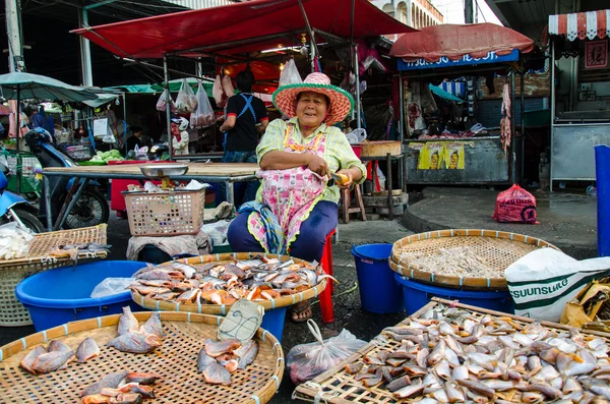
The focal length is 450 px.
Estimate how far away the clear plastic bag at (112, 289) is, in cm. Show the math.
Endpoints: (93, 289), (133, 282)
Actual size: about 26.3 cm
Size in pixels = sqrt((133 - 93)^2 + (289 - 282)^2) = 41 px
Distance = focal length * actual size / size in pixels = 450 * 26.3 / 41 = 288.7 cm
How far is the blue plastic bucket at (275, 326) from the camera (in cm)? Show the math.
Endpoints: (279, 307), (279, 342)
Actual size: about 18.0 cm
Size in pixels = 342 - 307 = 35 px
Distance = focal length * actual size / size in pixels = 450 * 18.0 / 35 = 231.4 cm
